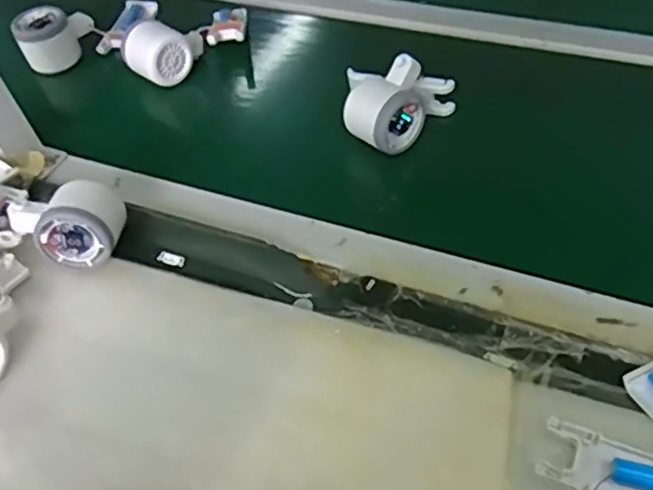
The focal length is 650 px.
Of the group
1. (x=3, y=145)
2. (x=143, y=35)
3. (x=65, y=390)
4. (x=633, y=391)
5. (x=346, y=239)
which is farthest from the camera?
(x=143, y=35)

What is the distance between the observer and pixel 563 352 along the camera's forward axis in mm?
448

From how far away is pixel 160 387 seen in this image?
464mm

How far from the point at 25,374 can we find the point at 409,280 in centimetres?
28.9

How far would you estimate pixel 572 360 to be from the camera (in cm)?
44.5

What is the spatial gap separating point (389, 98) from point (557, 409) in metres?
0.30

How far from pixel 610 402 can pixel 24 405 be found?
15.61 inches

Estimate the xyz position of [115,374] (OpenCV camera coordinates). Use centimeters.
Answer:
(-14.9, 9.2, 47.3)

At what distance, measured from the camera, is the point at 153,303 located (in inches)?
20.11

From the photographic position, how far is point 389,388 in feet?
1.41

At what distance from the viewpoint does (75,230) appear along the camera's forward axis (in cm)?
52.1

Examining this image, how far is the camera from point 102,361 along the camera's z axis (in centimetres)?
48.1

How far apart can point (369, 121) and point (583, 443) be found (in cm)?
32.0

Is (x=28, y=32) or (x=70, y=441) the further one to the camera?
(x=28, y=32)

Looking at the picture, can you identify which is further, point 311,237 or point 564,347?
point 311,237

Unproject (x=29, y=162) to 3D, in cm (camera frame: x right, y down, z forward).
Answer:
(-27.5, -7.6, 62.4)

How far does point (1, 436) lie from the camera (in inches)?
17.73

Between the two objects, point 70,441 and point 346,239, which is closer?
point 70,441

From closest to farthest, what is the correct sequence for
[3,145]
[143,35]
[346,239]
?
[346,239], [3,145], [143,35]

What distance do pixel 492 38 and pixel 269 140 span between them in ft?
0.91

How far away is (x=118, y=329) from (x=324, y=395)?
0.17m

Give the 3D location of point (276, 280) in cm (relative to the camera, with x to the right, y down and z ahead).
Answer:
(-3.9, 2.8, 51.4)

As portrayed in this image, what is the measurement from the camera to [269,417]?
1.435 feet
